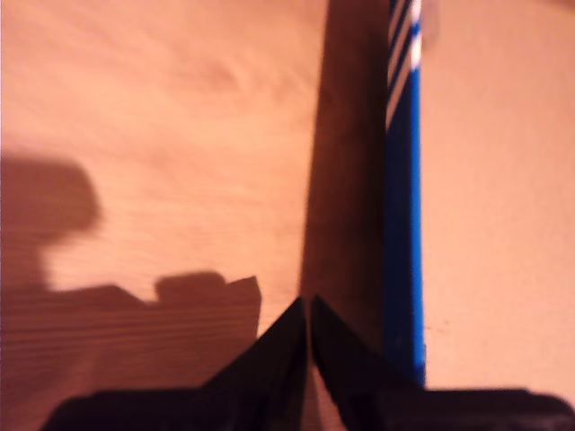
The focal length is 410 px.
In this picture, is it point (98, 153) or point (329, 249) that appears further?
point (329, 249)

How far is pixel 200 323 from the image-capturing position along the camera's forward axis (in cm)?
16.3

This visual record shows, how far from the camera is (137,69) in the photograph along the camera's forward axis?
17.7 centimetres

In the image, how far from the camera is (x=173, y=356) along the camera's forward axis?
15.4 cm

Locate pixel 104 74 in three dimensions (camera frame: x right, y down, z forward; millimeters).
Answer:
(-80, -62, 169)

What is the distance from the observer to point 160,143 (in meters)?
0.17

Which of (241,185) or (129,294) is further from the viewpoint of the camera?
(241,185)

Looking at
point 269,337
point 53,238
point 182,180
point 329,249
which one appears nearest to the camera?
point 269,337

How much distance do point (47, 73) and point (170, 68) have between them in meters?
0.05

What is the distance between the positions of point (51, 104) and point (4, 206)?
0.04m

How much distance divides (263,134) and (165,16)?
71 millimetres

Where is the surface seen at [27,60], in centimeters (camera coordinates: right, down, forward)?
(-10.1, -6.1, 15.2)

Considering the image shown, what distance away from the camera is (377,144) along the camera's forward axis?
261mm

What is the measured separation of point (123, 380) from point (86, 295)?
3.2 cm

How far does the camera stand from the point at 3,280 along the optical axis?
130 mm

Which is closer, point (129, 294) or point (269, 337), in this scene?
point (269, 337)

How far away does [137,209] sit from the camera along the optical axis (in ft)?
0.53

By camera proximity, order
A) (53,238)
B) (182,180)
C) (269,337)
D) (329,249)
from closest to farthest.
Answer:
(269,337), (53,238), (182,180), (329,249)

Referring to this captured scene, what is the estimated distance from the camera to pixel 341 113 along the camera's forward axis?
0.25 meters

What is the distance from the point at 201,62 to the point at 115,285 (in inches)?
4.51

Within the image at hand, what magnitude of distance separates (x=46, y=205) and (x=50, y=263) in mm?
21

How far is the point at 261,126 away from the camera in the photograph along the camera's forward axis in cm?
20.9

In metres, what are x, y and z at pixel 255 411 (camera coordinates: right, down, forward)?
(-0.007, 0.030, 0.065)
